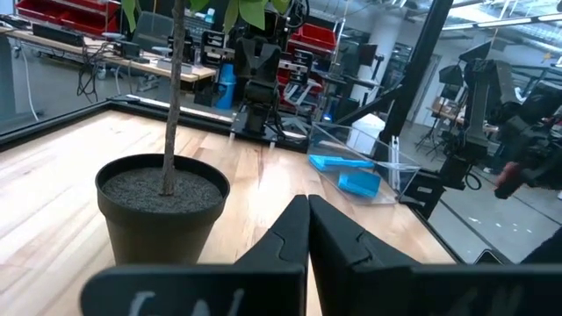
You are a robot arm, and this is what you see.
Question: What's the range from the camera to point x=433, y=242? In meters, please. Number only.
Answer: 0.505

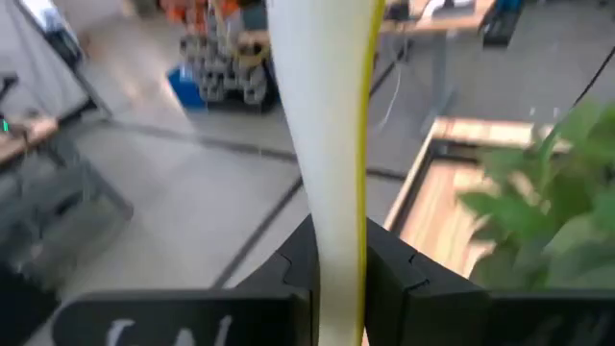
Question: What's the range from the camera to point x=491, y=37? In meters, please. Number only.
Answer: 1.789

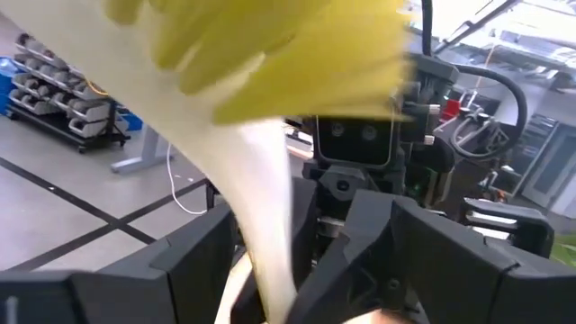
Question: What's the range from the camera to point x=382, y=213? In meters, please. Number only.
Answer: 0.131

